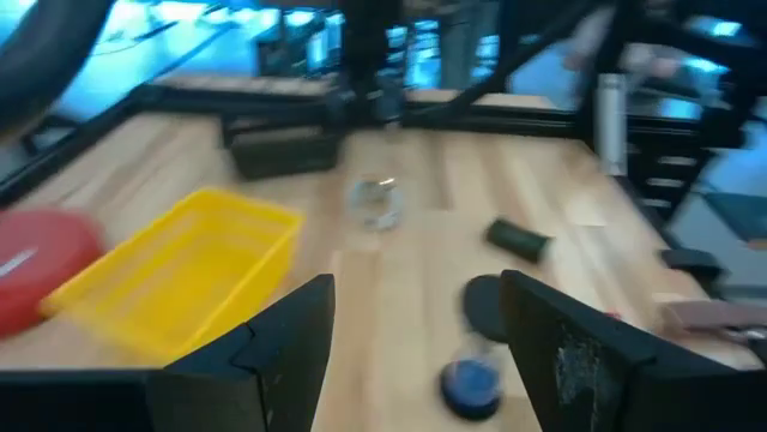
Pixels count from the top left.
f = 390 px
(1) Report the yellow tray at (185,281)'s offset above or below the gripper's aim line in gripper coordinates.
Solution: down by 11.4 cm
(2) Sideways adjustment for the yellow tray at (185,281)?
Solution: left by 19.1 cm
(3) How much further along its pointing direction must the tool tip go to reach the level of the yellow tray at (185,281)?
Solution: 20.9 cm
